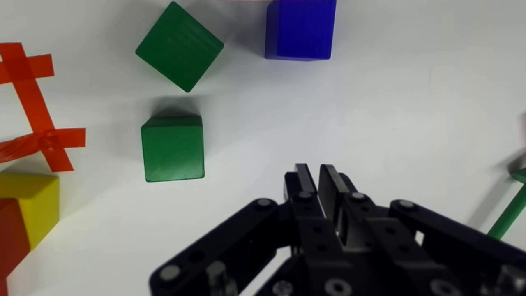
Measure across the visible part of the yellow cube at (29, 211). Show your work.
Real size ~ 6.4 cm
Endpoints: (29, 174), (29, 244)
Size in the image = 244 - 174 = 70 px
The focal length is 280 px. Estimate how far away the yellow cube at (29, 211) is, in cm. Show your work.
Depth = focal length * real size / size in the image = 280 * 6.4 / 70 = 25.6 cm
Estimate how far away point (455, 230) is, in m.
0.10
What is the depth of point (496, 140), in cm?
37.7
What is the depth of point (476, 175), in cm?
38.6
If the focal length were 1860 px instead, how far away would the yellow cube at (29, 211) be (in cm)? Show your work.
Depth = focal length * real size / size in the image = 1860 * 6.4 / 70 = 170.1 cm
